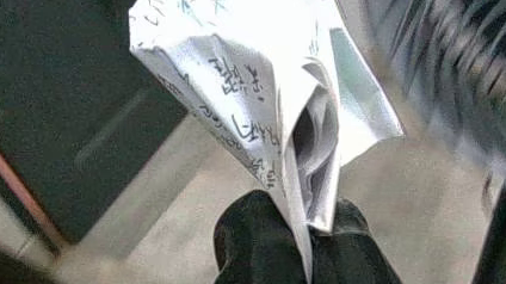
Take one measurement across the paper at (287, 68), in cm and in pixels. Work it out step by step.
Real size ~ 3.3 cm
Edges: (209, 130), (343, 25)
Size in pixels = sqrt((343 - 209)**2 + (130 - 25)**2) = 170 px
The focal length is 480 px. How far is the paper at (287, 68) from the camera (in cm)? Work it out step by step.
Depth = focal length * real size / size in pixels = 480 * 3.3 / 170 = 9.3 cm
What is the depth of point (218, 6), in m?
0.09
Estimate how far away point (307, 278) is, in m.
0.07
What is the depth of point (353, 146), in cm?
9.6
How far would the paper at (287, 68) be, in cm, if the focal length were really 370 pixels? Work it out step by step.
Depth = focal length * real size / size in pixels = 370 * 3.3 / 170 = 7.2 cm
